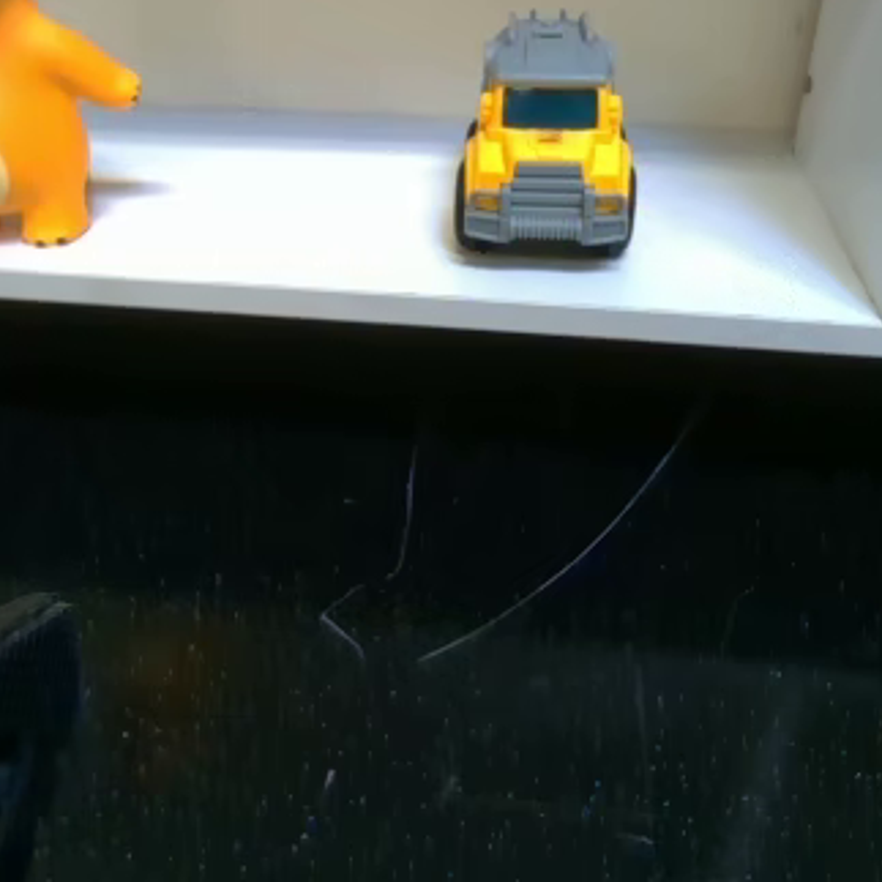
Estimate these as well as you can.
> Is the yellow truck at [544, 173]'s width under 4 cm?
no
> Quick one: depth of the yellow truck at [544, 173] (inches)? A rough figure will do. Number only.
11
